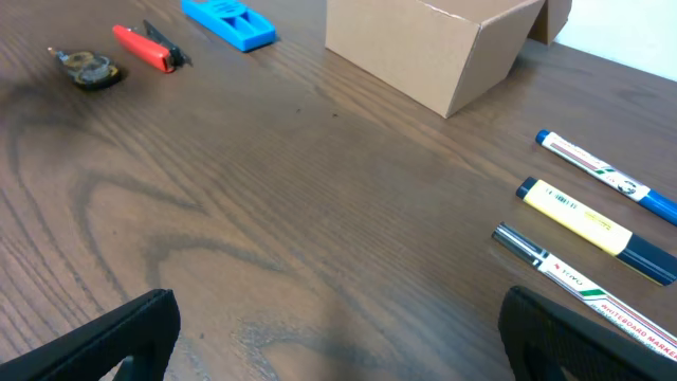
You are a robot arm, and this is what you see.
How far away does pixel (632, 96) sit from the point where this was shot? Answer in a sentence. In camera coordinates, pixel (632, 96) has a depth of 41.8 centimetres.
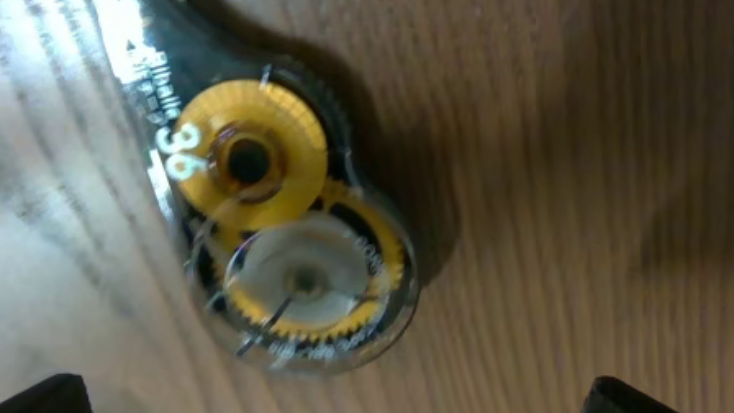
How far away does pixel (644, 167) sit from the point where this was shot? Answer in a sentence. In camera coordinates, pixel (644, 167) has a depth of 11.3 centimetres.
